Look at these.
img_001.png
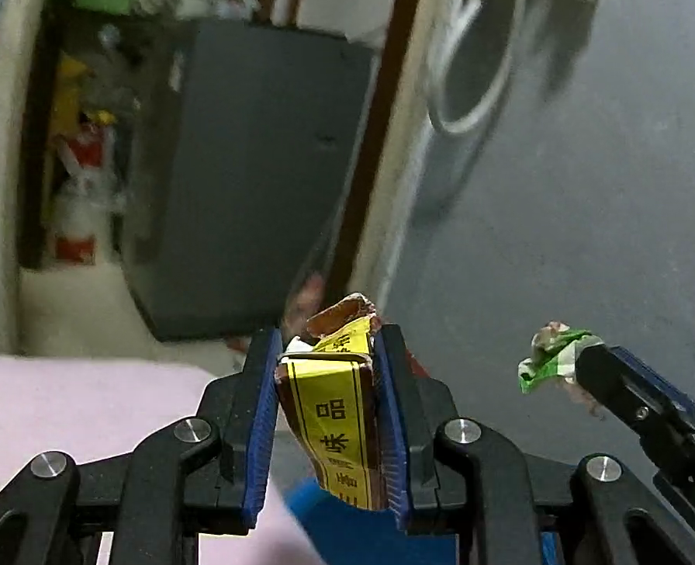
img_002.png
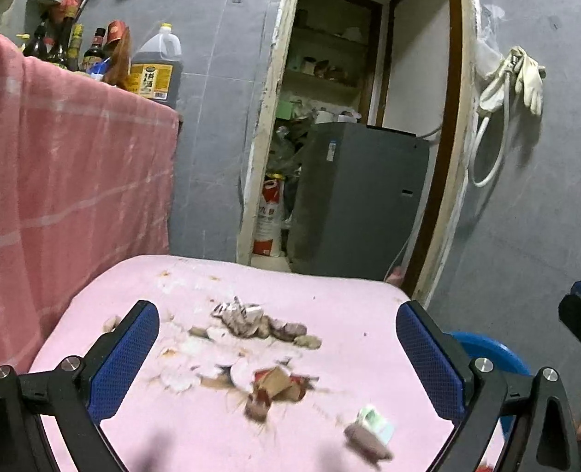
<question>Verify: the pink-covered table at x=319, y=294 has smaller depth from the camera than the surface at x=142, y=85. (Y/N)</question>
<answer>Y</answer>
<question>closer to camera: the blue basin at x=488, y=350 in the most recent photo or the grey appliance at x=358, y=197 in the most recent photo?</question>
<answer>the blue basin</answer>
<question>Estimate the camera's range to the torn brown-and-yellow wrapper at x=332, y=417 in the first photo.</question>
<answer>approx. 11.5 cm</answer>
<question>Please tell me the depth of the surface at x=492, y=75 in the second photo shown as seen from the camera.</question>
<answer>approx. 67.2 cm</answer>
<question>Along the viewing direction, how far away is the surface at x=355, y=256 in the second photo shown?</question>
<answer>approx. 133.8 cm</answer>
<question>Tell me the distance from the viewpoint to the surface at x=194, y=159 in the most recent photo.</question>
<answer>approx. 72.7 cm</answer>
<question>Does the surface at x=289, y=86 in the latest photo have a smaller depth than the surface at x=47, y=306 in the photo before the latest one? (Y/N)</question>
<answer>N</answer>
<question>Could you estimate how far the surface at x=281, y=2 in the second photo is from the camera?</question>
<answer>approx. 61.9 cm</answer>
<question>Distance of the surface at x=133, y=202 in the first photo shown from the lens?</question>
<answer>approx. 136.0 cm</answer>
